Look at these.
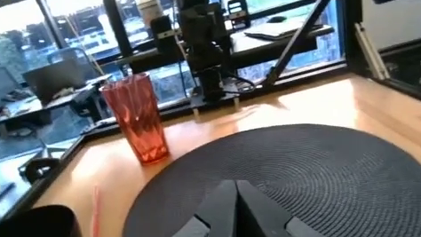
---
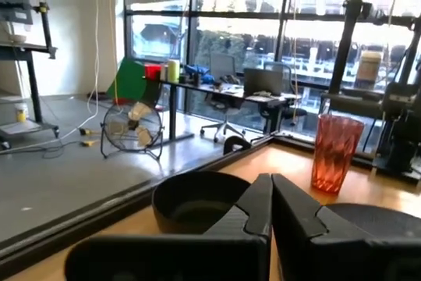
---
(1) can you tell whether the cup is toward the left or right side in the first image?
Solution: left
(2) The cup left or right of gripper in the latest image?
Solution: right
